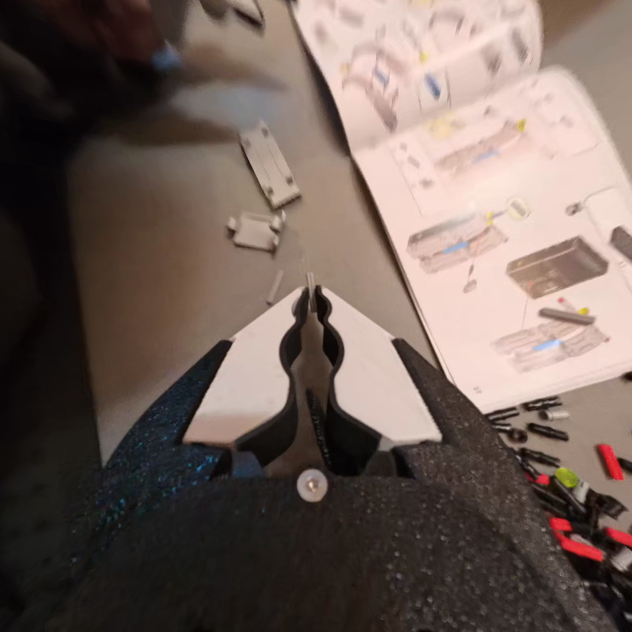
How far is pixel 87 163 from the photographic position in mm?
240

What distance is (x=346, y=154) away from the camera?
7.60 inches

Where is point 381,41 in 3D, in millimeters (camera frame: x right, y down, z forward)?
(44, -186, 179)

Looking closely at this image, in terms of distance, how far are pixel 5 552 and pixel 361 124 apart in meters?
0.36

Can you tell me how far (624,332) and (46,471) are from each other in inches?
13.97

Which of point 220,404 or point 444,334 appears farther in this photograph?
point 444,334

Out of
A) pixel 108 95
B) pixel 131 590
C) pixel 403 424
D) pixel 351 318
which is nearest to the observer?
pixel 131 590

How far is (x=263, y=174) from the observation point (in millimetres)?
196

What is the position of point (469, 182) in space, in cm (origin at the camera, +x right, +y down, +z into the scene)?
(9.3, -8.1, 16.0)

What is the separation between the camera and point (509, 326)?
0.494 ft

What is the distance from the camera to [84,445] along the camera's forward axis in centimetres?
18.4

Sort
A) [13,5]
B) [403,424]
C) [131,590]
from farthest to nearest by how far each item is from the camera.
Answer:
[13,5], [403,424], [131,590]

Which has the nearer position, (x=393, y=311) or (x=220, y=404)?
(x=220, y=404)

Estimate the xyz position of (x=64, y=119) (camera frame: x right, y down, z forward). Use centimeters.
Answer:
(-21.3, -16.6, 22.5)

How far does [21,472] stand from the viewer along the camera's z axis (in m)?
0.18

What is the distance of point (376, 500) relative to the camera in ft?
0.16

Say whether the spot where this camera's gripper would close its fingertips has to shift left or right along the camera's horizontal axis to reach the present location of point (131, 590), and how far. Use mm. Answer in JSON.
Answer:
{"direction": "left", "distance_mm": 27}

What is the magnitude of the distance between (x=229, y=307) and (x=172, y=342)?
5.1cm

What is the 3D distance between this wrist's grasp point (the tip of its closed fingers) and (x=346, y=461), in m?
0.10

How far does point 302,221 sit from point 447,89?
0.12 metres

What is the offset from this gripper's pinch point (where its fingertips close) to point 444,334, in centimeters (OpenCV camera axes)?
(7.7, 2.6, 0.4)

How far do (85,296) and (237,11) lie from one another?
221 mm

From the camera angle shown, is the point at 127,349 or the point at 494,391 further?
the point at 127,349

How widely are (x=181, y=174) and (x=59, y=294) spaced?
0.13m

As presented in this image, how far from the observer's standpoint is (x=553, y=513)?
0.13 metres

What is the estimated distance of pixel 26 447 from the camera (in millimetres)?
180

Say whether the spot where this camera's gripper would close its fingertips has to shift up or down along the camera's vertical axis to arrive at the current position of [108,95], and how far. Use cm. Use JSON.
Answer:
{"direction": "up", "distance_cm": 18.9}
